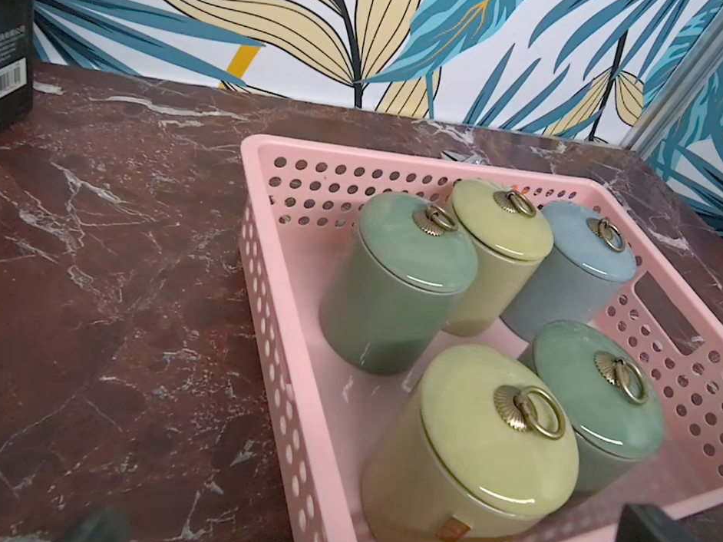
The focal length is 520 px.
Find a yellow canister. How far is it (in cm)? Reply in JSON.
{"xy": [502, 219], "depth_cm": 35.2}
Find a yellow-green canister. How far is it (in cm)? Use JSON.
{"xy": [471, 465], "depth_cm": 21.6}
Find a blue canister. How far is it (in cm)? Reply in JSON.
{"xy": [589, 267], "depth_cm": 37.0}
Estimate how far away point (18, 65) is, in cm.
34.8
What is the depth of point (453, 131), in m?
0.642
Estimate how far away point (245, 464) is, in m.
0.273
